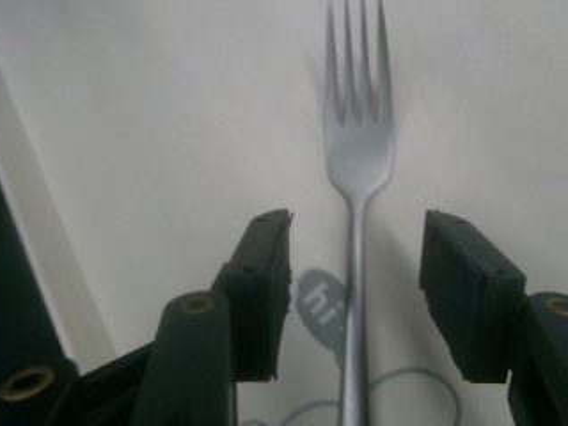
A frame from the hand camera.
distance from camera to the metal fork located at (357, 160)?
138 millimetres.
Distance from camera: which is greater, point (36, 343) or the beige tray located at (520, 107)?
The farther one is point (36, 343).
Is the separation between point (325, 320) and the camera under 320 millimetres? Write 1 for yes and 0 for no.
1
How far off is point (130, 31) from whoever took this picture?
174 millimetres, roughly.
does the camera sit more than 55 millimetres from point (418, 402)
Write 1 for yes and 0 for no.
1
